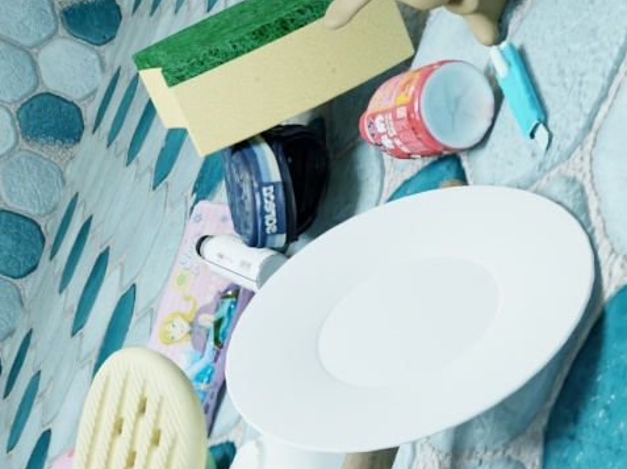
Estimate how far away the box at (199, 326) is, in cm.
118.4
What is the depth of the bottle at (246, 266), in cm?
109.7
